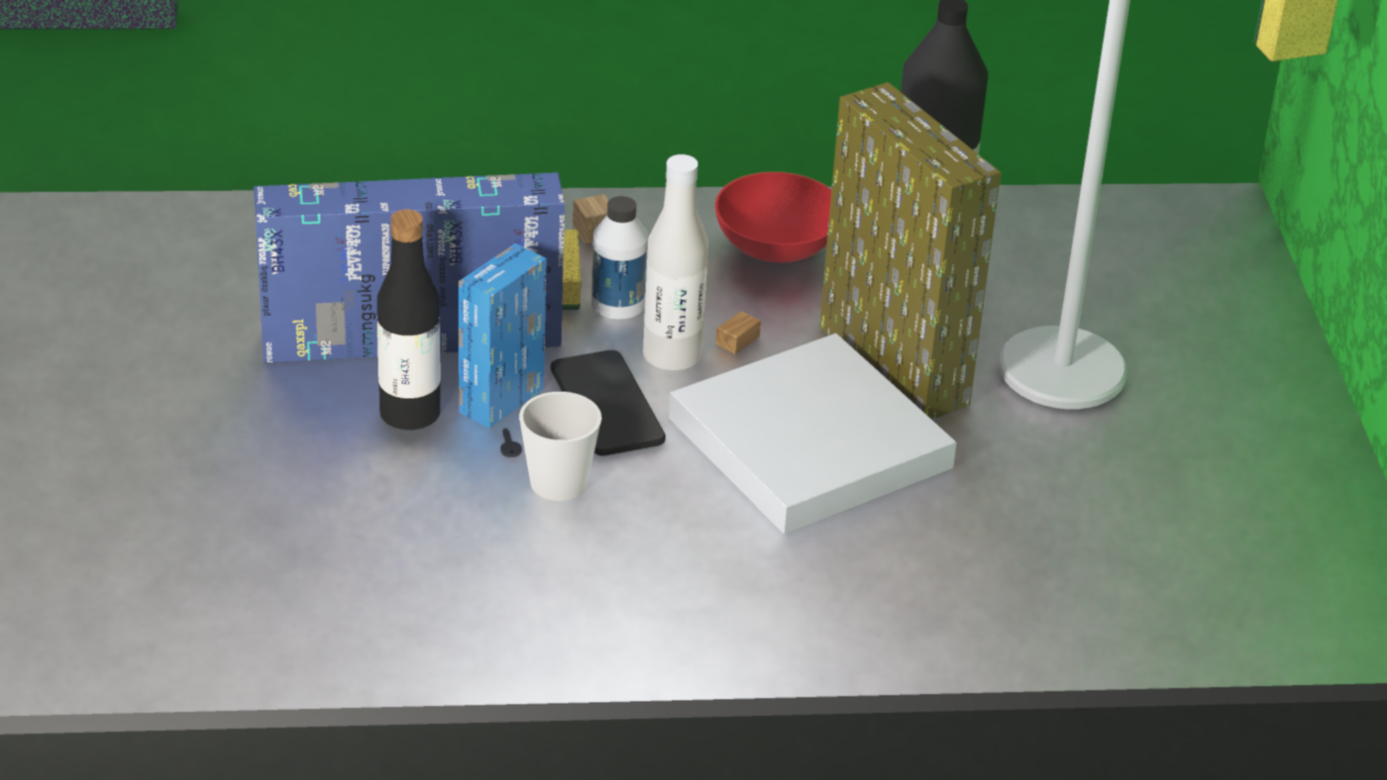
the bottle at (619,261) depth (from camera) ... 9.7 ft
the phone at (612,400) depth (from camera) ... 9.5 ft
the box at (501,335) depth (from camera) ... 9.2 ft
the spot at pixel (364,241) depth (from camera) ... 9.3 ft
the spot at pixel (515,109) depth (from camera) ... 15.3 ft
the spot at pixel (150,499) depth (from camera) ... 9.0 ft
nearest to cam (the spot at pixel (546,73)|the spot at pixel (498,347)) ... The spot at pixel (498,347)
